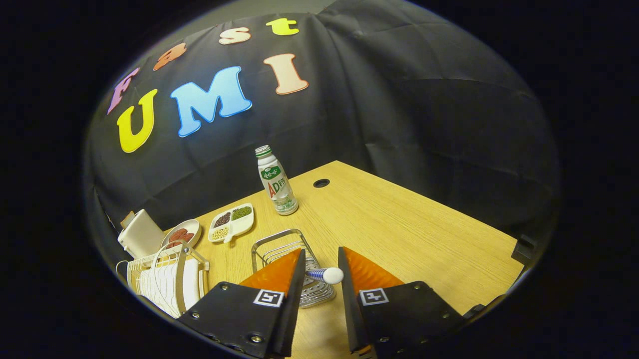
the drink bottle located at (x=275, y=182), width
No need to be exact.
6 cm
